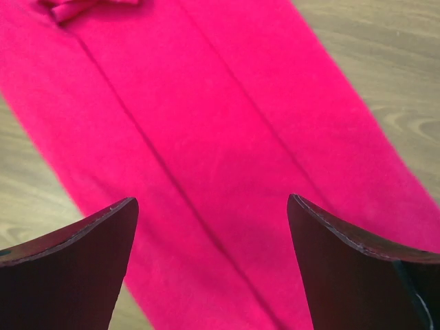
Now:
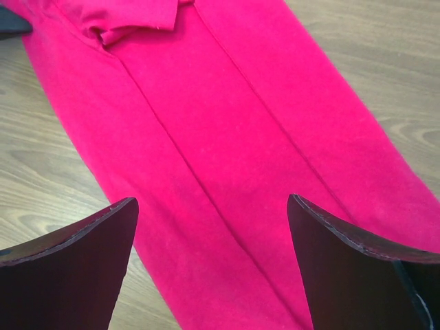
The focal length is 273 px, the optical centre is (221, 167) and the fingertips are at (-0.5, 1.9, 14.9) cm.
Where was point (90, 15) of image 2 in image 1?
out of view
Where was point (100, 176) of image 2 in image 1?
[61, 174]
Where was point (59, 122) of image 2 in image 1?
[11, 113]
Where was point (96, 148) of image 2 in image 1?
[56, 143]
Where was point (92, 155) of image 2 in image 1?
[51, 151]
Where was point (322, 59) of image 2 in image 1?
[310, 39]
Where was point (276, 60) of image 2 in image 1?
[258, 41]
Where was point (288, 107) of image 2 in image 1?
[272, 95]
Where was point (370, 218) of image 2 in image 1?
[360, 218]
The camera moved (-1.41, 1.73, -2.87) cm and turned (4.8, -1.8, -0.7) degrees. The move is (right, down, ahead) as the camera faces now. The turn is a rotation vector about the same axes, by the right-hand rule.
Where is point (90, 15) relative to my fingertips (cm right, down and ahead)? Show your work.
In image 1: out of view, so can't triangulate
Depth ≈ 28.5 cm
Right of the camera ≈ -13.9 cm
Down from the camera ≈ -16.1 cm
From the fingertips = (right, down, depth) − fingertips = (-13.9, -16.1, 28.5) − (-0.5, 1.9, 14.9) = (-13.4, -18.0, 13.6) cm
If I closed now, would that point be between the fingertips? no
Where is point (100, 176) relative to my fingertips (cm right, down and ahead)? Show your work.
In image 1: (61, 174)
Lens distortion: small
Corrected for the turn = (61, 174) rotated by (-4.8, 1.8, 0.7) degrees = (71, 195)
Shift in x = 71 − 100 = -29 px
Pixels from centre = 71 − 221 = -150 px
Depth = (focal length × move right − pixels from centre × move ahead) ÷ shift = (273 × (-1.41) − (-150) × (-2.87)) ÷ (-29) = (-384.93 − 430.5) ÷ (-29) = -815.43 ÷ (-29) = 28.1 cm
Right of the camera ≈ -12.6 cm
Down from the camera ≈ 1.0 cm
From the fingertips = (right, down, depth) − fingertips = (-12.6, 1.0, 28.1) − (-0.5, 1.9, 14.9) = (-12.1, -0.9, 13.2) cm
If I closed now, would that point be between the fingertips? no
